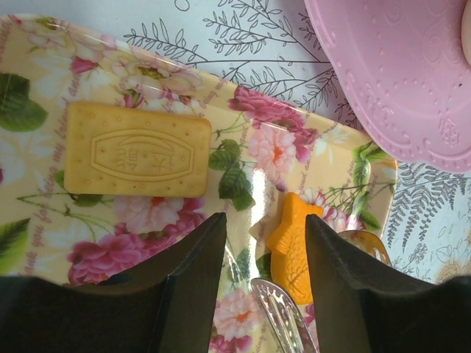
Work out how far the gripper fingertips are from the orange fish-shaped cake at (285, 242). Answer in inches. 1 in
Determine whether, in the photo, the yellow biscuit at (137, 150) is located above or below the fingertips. above
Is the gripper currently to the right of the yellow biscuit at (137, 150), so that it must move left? yes
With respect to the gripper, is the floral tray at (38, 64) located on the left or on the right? left
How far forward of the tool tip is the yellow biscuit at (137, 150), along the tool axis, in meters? 0.01 m
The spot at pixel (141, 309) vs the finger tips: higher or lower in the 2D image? lower
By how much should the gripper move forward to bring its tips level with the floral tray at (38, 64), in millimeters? 25 mm
